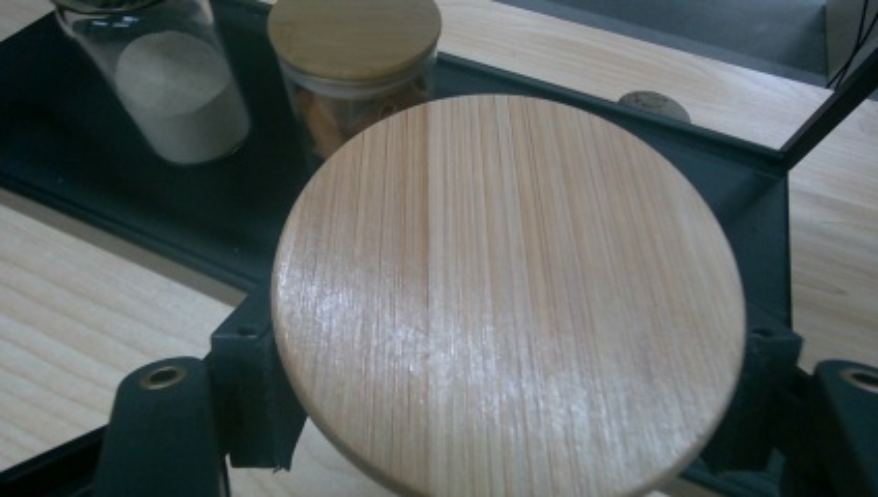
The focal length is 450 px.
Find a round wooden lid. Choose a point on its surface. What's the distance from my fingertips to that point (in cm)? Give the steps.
Where the fingertips would meet: at (473, 274), depth ≈ 11.2 cm
Round wooden lid: at (508, 288), depth ≈ 5.9 cm
Forward = object depth − fingertip depth = 5.9 − 11.2 = -5.3 cm
Right of the fingertips ≈ 0.0 cm
Down from the fingertips ≈ -0.1 cm
Straight-line distance = √(forward² + right² + down²) = √((-5.3)² + 0.0² + (-0.1)²) = 5.3 cm
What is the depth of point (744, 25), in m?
1.402
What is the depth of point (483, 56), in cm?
33.0
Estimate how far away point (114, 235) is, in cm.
21.7
